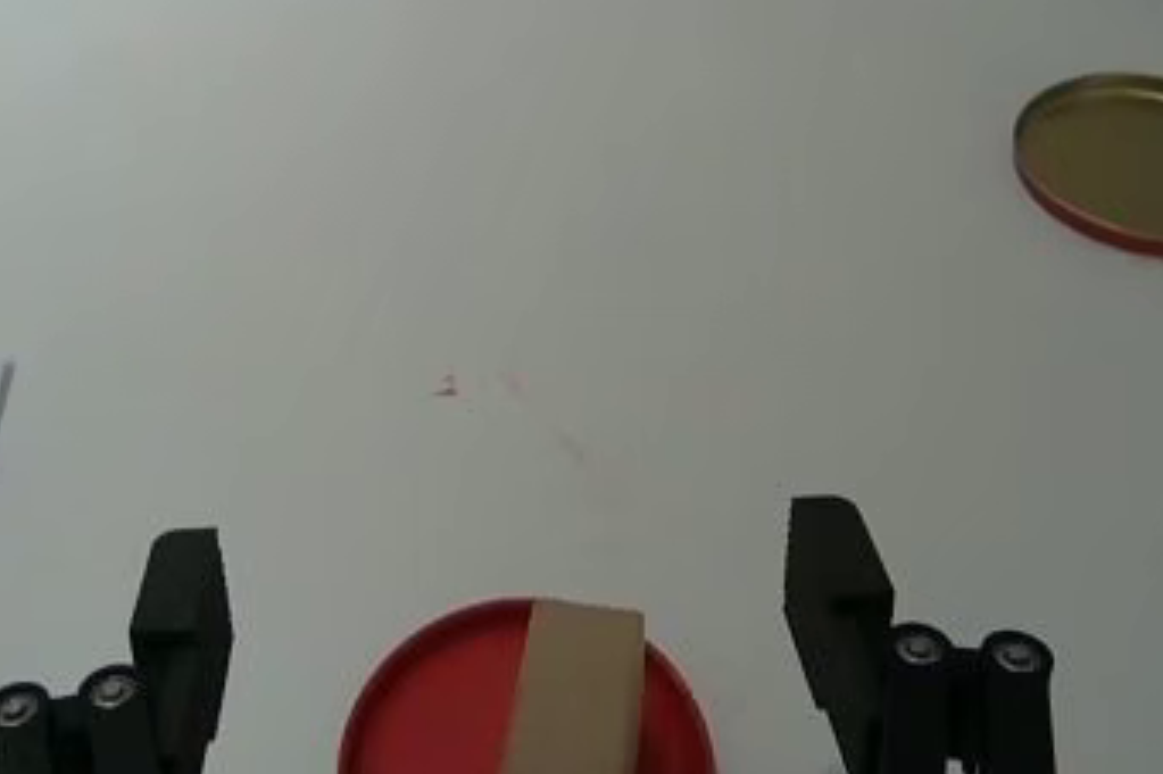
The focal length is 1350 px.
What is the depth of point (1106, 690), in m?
0.239
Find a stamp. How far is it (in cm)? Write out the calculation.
Pixel: (574, 714)
Opposite edges: (516, 712), (637, 730)
Size in pixels = √((637 − 516)² + (730 − 712)²) = 122 px
True size ≈ 1.8 cm
Distance from the camera = focal length × true size ÷ size in pixels = 1350 × 1.8 ÷ 122 = 19.9 cm
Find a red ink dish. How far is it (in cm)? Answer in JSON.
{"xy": [410, 751], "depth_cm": 23.7}
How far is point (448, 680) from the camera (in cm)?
24.6
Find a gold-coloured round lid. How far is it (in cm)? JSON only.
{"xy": [1154, 161], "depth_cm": 33.3}
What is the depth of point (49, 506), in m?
0.285
